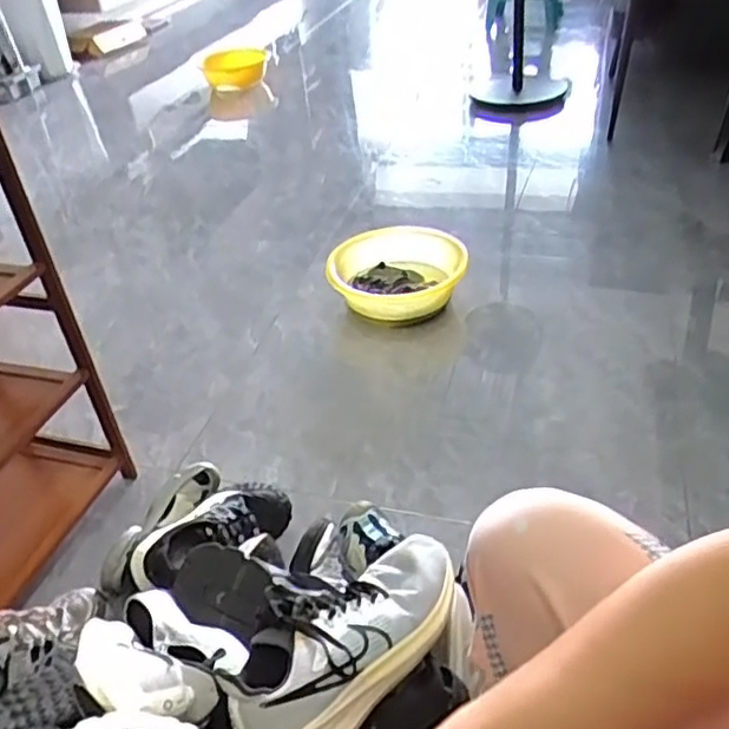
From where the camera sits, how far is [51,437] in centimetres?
121.0

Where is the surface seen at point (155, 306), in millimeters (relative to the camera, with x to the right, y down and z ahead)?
(-439, -122, 1485)

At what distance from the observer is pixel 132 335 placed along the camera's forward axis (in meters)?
1.430

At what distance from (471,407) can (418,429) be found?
117 mm

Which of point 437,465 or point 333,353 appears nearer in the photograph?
point 437,465

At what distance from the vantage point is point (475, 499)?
1.078 meters

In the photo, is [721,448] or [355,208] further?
[355,208]

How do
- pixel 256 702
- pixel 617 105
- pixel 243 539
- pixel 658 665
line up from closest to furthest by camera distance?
pixel 658 665 → pixel 256 702 → pixel 243 539 → pixel 617 105

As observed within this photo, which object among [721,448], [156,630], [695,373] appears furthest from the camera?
[695,373]

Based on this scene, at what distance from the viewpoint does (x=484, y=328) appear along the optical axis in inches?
52.20

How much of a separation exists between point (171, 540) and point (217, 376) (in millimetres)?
496

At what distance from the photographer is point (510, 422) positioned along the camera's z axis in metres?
1.199

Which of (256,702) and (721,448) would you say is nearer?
(256,702)

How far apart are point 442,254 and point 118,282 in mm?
762

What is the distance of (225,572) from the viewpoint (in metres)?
0.810

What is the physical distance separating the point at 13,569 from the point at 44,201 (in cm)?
163.7

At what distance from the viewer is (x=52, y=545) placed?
1036mm

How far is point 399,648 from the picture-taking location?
25.29 inches

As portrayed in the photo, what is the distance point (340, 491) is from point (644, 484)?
18.02 inches

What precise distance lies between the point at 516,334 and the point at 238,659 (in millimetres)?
835

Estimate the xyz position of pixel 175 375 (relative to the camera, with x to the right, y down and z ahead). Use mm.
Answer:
(-357, 21, 1337)

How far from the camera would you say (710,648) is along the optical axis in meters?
0.372

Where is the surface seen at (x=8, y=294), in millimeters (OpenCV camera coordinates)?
(-481, -95, 960)
